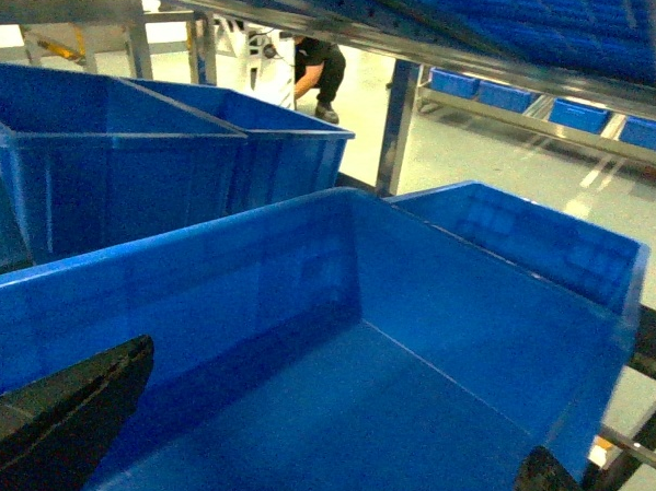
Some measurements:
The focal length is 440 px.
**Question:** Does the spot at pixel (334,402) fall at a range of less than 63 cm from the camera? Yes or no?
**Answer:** yes

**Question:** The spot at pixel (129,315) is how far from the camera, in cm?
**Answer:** approximately 34.5 cm

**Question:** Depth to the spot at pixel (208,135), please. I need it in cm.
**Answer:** approximately 68.7 cm

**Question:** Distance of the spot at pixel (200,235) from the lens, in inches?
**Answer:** approximately 14.5 in

